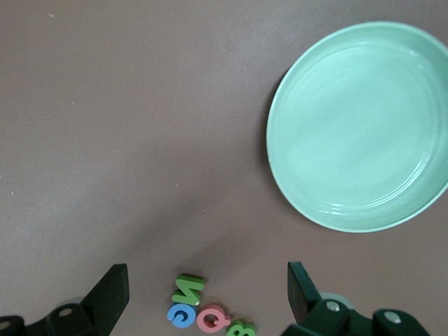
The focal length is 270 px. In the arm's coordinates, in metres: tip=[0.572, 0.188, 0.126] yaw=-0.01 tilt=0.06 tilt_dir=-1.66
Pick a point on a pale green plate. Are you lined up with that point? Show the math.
Pale green plate: at (360, 127)
Where the gripper would land: (214, 203)
Gap right in the picture ≈ 0.151 m
Gap up in the picture ≈ 0.080 m
Picture right, in the arm's axes = (cos(yaw), sin(yaw)) = (cos(-0.01), sin(-0.01)) = (1.000, -0.010)
Picture up, in the arm's axes = (-sin(yaw), cos(yaw)) = (0.010, 1.000)
Move = gap right × picture right + gap up × picture up = 0.151 × (1.000, -0.010) + 0.080 × (0.010, 1.000) = (0.152, 0.078) m
New position = tip + move = (0.572, 0.188) + (0.152, 0.078) = (0.724, 0.266) m
Length of the move = √(0.152² + 0.078²) = 0.171 m
Lined up (within 0.02 m)? 0.171 ≥ 0.02, so no
